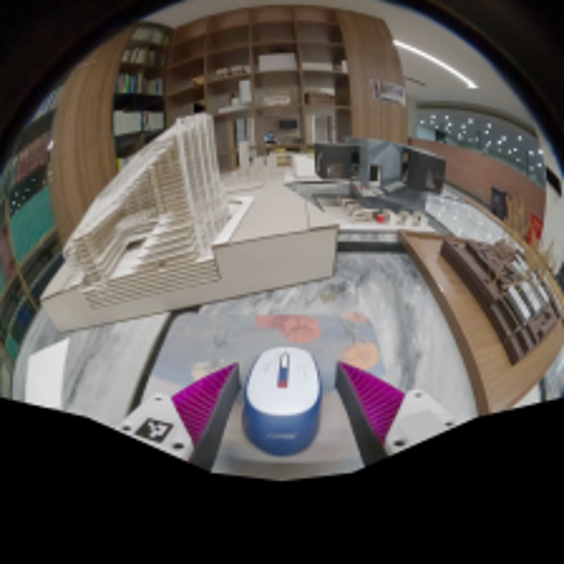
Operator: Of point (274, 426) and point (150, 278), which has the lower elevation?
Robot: point (274, 426)
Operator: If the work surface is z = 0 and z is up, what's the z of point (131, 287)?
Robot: 5.4cm
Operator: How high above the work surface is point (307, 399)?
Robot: 4.0cm
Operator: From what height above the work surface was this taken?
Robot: 20.5cm
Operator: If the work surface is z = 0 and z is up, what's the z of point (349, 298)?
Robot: 0.0cm
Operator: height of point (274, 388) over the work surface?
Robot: 3.8cm
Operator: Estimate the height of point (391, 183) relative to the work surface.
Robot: 10.4cm
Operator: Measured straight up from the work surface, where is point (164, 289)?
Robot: 3.9cm
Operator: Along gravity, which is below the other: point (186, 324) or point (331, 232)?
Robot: point (186, 324)
